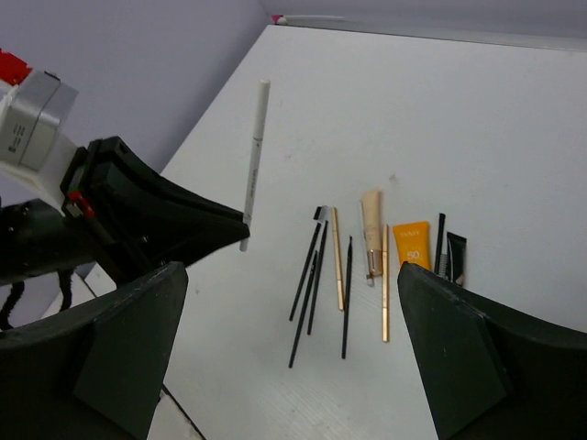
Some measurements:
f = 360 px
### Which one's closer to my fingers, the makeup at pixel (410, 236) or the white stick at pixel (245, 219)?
the white stick

